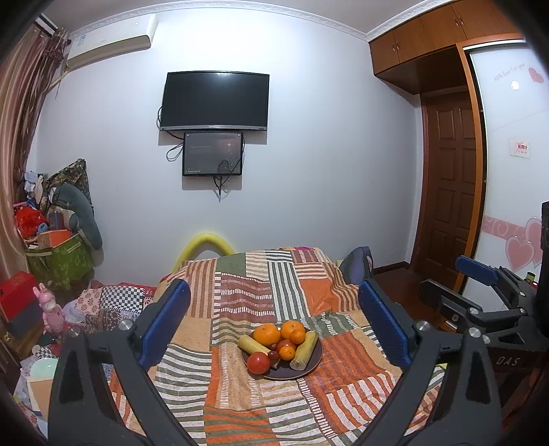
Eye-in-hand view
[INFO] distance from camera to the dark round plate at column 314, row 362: 39.0cm
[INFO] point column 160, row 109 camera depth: 114.8cm
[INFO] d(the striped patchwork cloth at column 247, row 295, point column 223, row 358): 24.8cm
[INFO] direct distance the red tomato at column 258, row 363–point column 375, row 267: 198.2cm
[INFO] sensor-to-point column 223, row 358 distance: 39.8cm
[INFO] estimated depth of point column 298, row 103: 140.7cm
